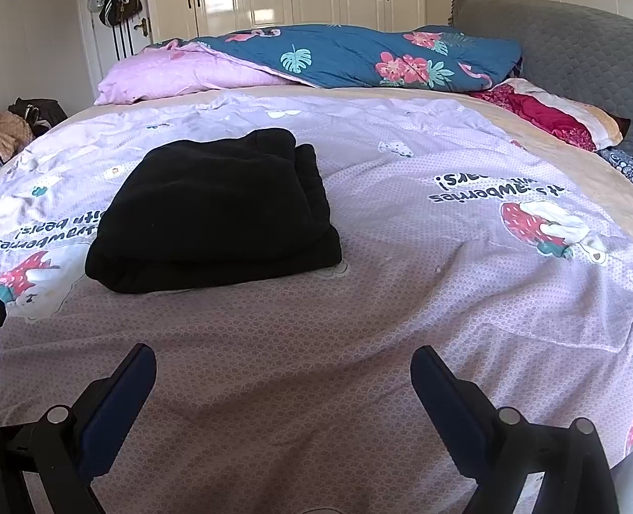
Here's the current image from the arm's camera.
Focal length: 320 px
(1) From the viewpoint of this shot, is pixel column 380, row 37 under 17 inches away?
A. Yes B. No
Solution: B
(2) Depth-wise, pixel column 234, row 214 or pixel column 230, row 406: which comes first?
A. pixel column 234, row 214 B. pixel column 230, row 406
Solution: B
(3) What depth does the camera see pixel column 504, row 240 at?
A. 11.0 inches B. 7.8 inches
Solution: A
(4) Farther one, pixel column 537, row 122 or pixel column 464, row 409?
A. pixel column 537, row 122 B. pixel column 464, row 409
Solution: A
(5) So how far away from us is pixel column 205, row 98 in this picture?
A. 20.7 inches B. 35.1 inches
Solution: B
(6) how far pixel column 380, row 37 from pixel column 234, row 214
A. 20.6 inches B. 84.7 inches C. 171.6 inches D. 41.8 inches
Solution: D
